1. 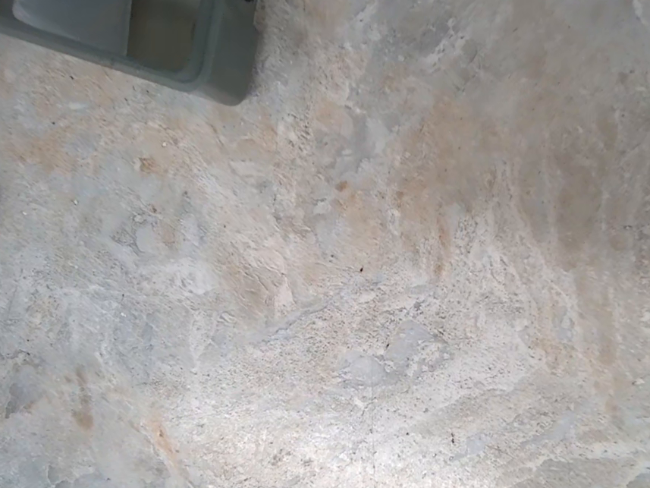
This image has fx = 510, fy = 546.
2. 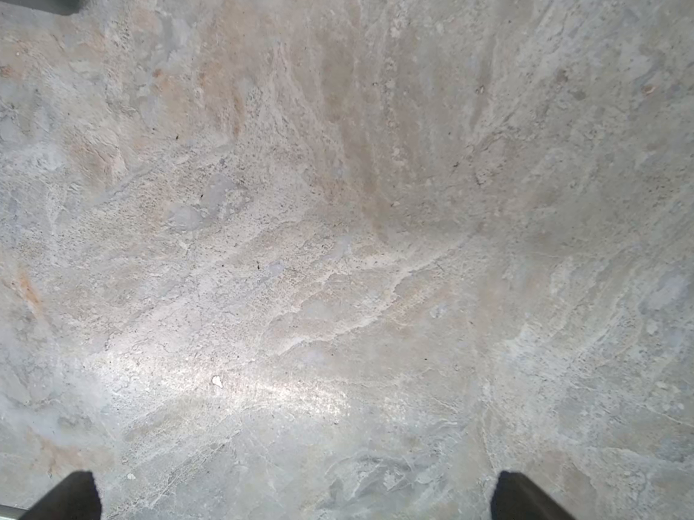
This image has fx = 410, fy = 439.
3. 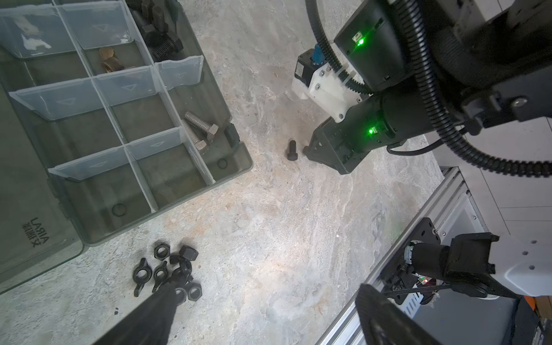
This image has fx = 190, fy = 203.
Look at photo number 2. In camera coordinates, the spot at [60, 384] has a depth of 9.2 inches.
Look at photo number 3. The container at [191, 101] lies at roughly 11.5 inches from the camera.
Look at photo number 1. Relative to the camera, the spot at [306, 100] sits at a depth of 9.5 inches.
